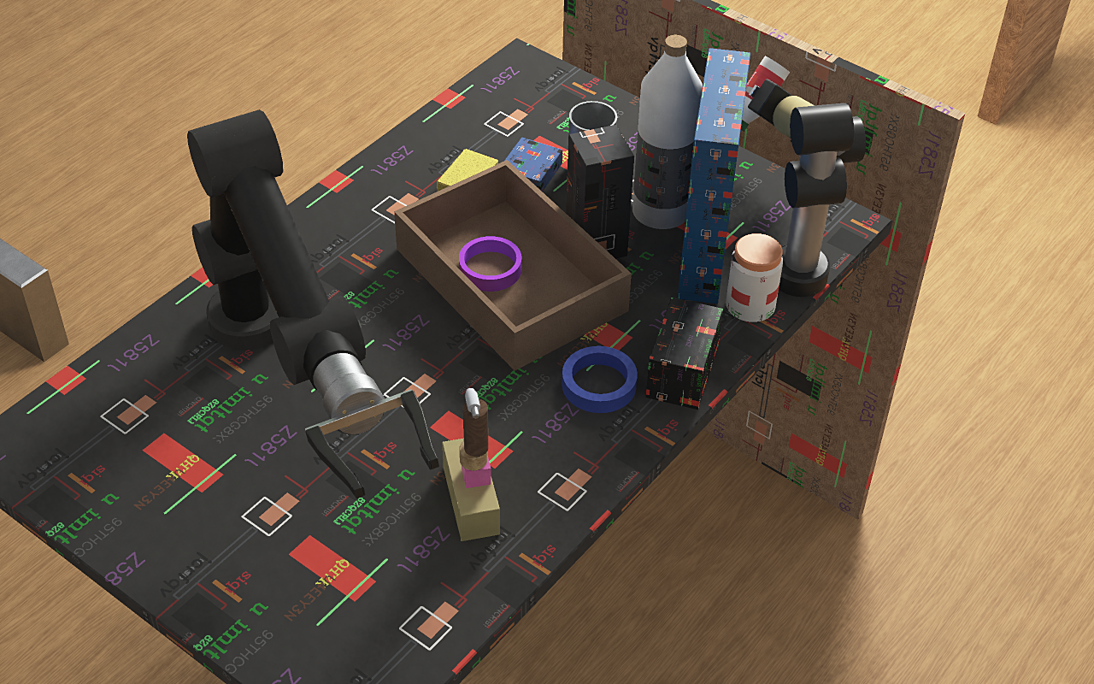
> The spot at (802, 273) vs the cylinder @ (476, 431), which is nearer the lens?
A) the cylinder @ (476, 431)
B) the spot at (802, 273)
A)
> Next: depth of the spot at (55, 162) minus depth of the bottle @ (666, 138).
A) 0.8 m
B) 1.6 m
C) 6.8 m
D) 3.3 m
B)
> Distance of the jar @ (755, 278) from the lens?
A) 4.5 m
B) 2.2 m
B)
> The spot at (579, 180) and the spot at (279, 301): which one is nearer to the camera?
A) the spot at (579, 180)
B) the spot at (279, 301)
B)
